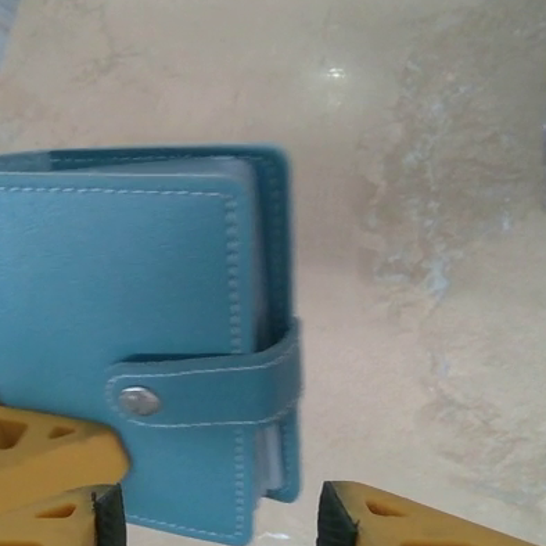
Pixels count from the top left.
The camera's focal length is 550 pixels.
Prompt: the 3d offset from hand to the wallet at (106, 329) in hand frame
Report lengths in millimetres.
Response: Left 27 mm, up 12 mm, forward 42 mm

